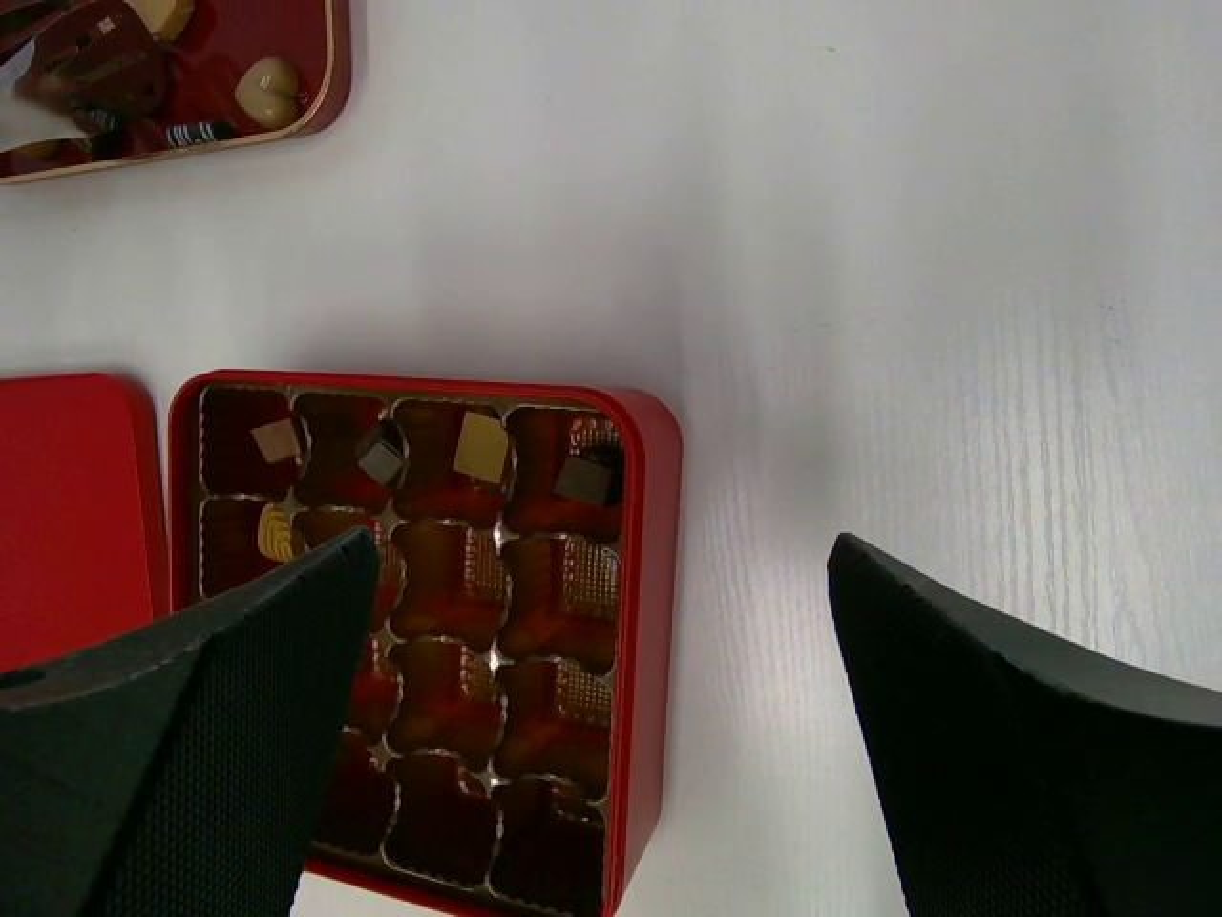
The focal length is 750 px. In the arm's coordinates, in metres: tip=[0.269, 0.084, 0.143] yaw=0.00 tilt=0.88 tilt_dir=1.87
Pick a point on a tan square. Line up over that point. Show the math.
Tan square: at (482, 453)
Going straight down, the gripper lands at: (725, 492)
Gap right in the image ≈ -0.087 m
Gap up in the image ≈ 0.013 m
Image right, in the arm's axes = (cos(yaw), sin(yaw)) = (cos(0.00), sin(0.00)) = (1.000, 0.000)
Image up, in the arm's axes = (-sin(yaw), cos(yaw)) = (0.000, 1.000)
Move = gap right * image right + gap up * image up = -0.087 * (1.000, 0.000) + 0.013 * (0.000, 1.000) = (-0.087, 0.013) m
Goal = tip + move = (0.269, 0.084) + (-0.087, 0.013) = (0.182, 0.097) m
Length of the move = sqrt((-0.087)^2 + 0.013^2) = 0.088 m
Lined up to begin with (within 0.02 m)? 0.088 >= 0.02, so no
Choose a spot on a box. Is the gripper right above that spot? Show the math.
Box: at (499, 772)
Going straight down, the gripper lands at: (725, 492)
Gap right in the image ≈ -0.066 m
Gap up in the image ≈ -0.093 m
Image right, in the arm's axes = (cos(yaw), sin(yaw)) = (cos(0.00), sin(0.00)) = (1.000, 0.000)
Image up, in the arm's axes = (-sin(yaw), cos(yaw)) = (0.000, 1.000)
Move = gap right * image right + gap up * image up = -0.066 * (1.000, 0.000) + (-0.093) * (0.000, 1.000) = (-0.066, -0.093) m
Goal = tip + move = (0.269, 0.084) + (-0.066, -0.093) = (0.203, -0.009) m
Length of the move = sqrt((-0.066)^2 + (-0.093)^2) = 0.114 m
Lined up (within 0.02 m)? 0.114 >= 0.02, so no
